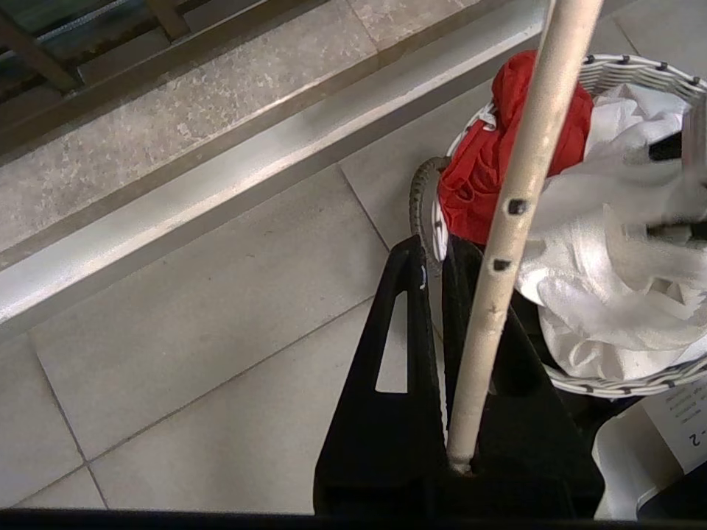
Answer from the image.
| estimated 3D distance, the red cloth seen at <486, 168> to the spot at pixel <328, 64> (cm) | 24.7 |
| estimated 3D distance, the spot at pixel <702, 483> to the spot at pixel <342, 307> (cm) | 54.6 |
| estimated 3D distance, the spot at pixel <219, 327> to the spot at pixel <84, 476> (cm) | 31.7 |
